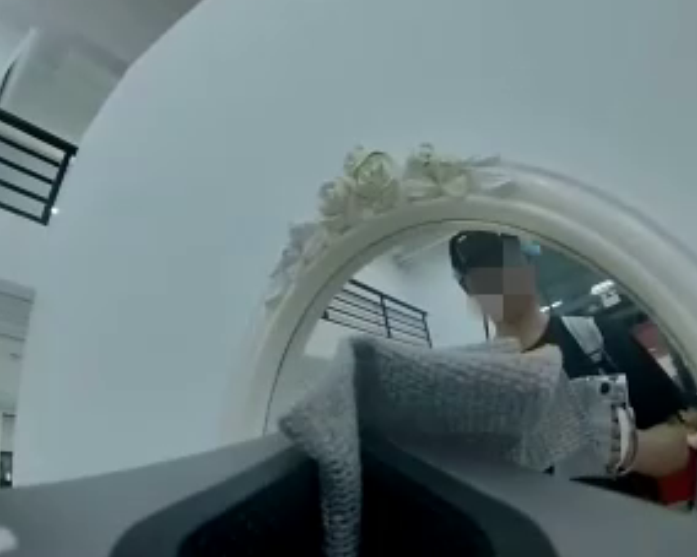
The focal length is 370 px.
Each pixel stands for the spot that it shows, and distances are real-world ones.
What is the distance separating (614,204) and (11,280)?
8.646 ft

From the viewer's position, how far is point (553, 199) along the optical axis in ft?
0.854

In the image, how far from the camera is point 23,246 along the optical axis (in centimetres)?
184.6

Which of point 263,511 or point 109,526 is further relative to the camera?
point 263,511

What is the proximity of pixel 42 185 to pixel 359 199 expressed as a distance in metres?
2.928

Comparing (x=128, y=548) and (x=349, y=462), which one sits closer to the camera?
(x=128, y=548)

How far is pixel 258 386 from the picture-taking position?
414mm

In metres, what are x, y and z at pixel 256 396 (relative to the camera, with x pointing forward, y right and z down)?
(0.412, -0.105, 0.136)

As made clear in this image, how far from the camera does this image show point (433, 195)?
1.075ft

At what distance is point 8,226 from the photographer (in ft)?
5.867

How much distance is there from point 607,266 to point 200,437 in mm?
516

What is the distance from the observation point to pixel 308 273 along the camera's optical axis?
0.405 meters

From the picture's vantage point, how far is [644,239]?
215 millimetres

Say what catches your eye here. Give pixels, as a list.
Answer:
- cloth (467, 401)
- mirror (639, 366)

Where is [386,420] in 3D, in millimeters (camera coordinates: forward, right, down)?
(103, 11, 41)

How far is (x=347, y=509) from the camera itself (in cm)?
9.0
